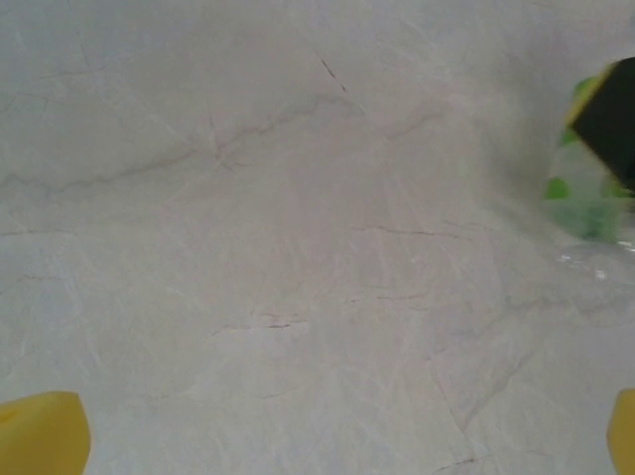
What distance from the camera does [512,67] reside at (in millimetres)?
295

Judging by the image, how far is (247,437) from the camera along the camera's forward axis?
0.662 feet

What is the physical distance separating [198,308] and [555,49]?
271mm

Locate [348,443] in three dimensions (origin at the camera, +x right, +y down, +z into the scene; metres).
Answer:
(0.013, 0.088, 0.223)

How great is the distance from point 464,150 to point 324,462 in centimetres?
16.6

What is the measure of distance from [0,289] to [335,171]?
13.2 centimetres

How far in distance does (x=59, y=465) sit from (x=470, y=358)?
211 millimetres

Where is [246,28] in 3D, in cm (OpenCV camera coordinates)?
(-2.9, -8.7, 21.4)

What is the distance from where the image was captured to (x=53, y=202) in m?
0.176

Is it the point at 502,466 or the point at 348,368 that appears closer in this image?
the point at 348,368

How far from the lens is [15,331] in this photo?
0.551 ft

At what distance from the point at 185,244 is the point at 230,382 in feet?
0.180

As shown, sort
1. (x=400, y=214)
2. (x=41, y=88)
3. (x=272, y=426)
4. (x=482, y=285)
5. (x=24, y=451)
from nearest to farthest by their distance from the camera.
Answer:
(x=24, y=451) < (x=41, y=88) < (x=272, y=426) < (x=400, y=214) < (x=482, y=285)

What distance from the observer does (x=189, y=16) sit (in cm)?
20.3

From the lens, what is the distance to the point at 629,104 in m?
0.206

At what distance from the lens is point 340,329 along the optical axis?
225mm

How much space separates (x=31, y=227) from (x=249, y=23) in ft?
0.379

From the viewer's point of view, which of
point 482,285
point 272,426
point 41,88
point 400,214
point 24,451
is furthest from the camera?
point 482,285

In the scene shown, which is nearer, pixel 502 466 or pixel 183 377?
pixel 183 377

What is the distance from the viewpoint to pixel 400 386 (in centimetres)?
23.8

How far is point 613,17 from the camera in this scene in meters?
0.354

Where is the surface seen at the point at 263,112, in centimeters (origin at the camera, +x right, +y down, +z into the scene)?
(-2.2, -5.2, 21.6)

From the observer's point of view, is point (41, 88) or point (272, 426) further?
point (272, 426)
